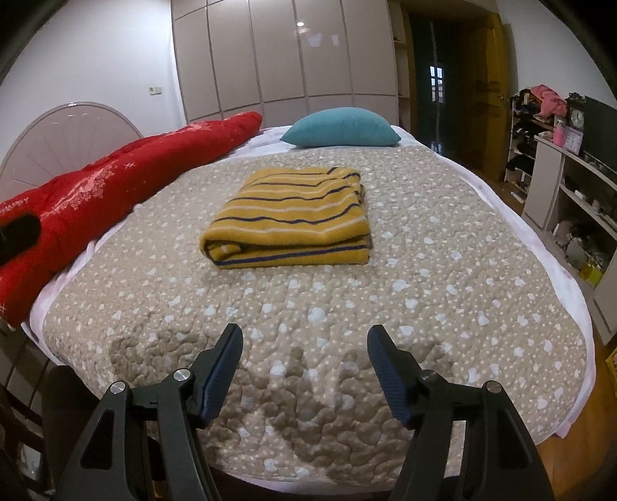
Distance, the spot at (350,219) to the teal pillow @ (341,127)?
A: 17.6 in B: 25.5 in
Answer: B
between the bedspread @ (444,270) and the teal pillow @ (341,127) which is further from camera
A: the teal pillow B: the bedspread
Answer: A
Check whether the spot at (343,293) lies at a greater depth than the spot at (136,110).
A: Yes B: No
Answer: B
